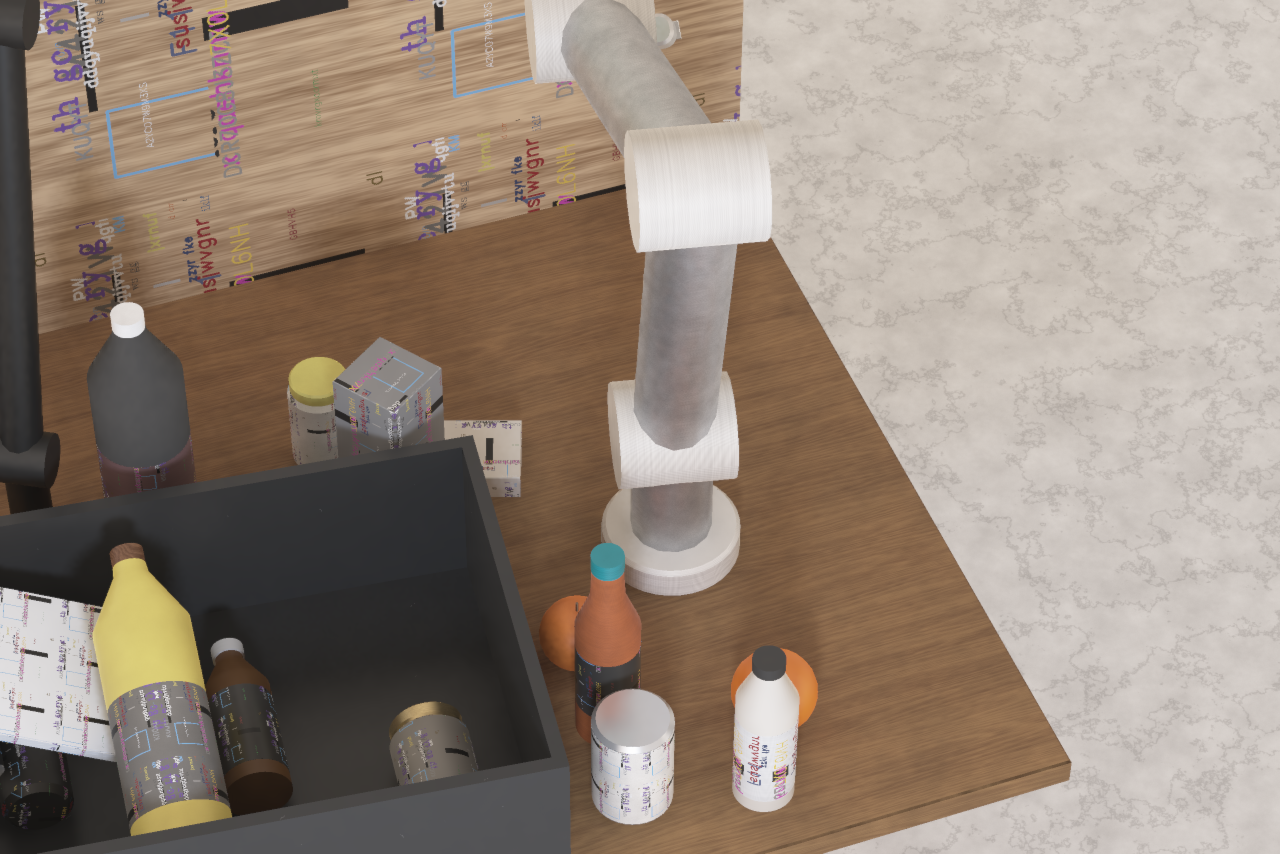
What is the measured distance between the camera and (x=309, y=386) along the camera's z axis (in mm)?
3548

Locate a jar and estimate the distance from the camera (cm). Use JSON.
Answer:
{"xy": [313, 409], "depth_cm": 355.1}

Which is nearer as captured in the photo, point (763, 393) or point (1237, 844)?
point (763, 393)

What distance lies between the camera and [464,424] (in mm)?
3629

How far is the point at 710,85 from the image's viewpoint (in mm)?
3844

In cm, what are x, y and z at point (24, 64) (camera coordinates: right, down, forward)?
(-53.5, -31.5, 322.0)

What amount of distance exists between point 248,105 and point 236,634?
21.13 inches

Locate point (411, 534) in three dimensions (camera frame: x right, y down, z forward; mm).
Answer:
(-215, 101, 3482)

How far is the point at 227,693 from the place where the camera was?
10.977 feet

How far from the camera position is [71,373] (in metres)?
3.713

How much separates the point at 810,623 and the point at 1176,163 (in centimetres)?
200.6

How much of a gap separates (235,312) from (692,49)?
0.540m

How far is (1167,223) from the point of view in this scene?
5.230 metres

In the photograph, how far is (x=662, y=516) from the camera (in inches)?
136.65

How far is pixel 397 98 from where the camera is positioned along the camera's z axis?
3.702 m

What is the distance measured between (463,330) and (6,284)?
0.589m

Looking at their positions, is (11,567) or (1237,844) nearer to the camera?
(11,567)

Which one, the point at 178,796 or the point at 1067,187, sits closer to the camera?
the point at 178,796
